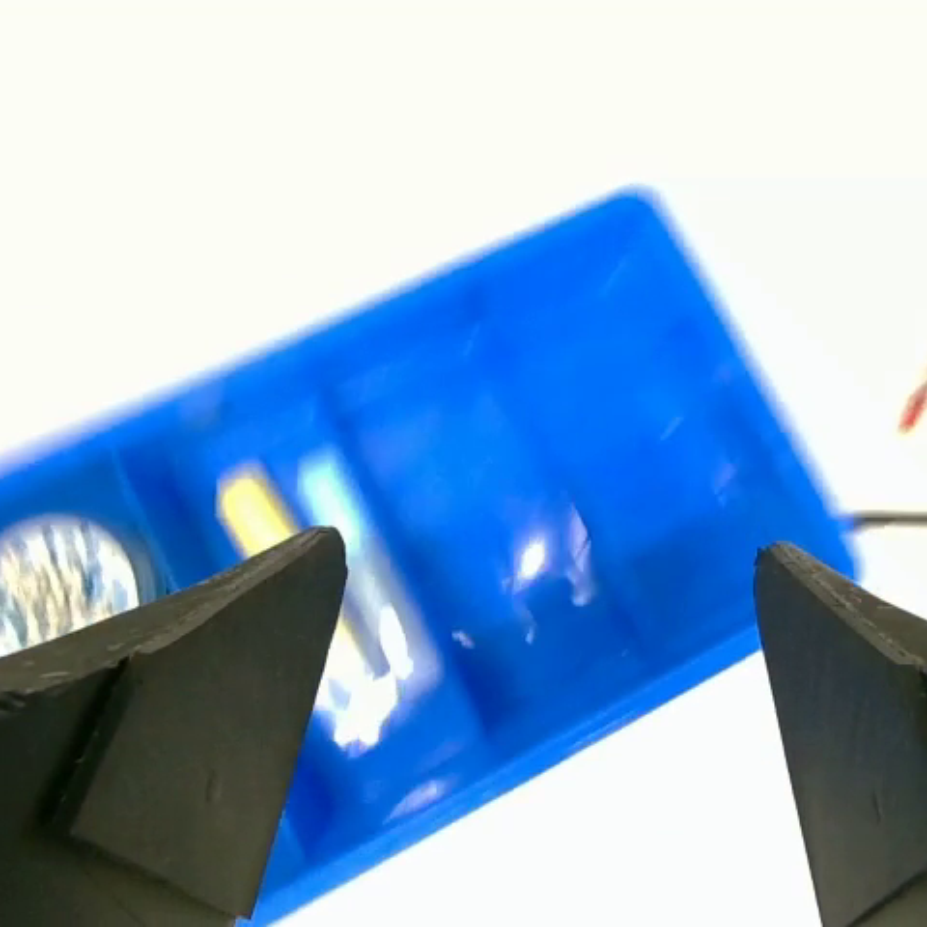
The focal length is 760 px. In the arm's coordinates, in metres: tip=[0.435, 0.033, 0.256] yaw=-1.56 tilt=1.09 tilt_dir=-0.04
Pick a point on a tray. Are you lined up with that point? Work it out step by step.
Tray: at (595, 389)
Where the gripper would land, going straight down: (518, 601)
Gap right in the picture ~ 0.036 m
Gap up in the picture ~ 0.110 m
Picture right, in the arm's axes = (cos(yaw), sin(yaw)) = (cos(-1.56), sin(-1.56)) = (0.011, -1.000)
Picture up, in the arm's axes = (-sin(yaw), cos(yaw)) = (1.000, 0.011)
Move = gap right * picture right + gap up * picture up = 0.036 * (0.011, -1.000) + 0.110 * (1.000, 0.011) = (0.110, -0.035) m
Target = tip + move = (0.435, 0.033) + (0.110, -0.035) = (0.545, -0.002) m
Length of the move = sqrt(0.110**2 + (-0.035)**2) = 0.115 m
Lined up (within 0.02 m)? 0.115 >= 0.02, so no
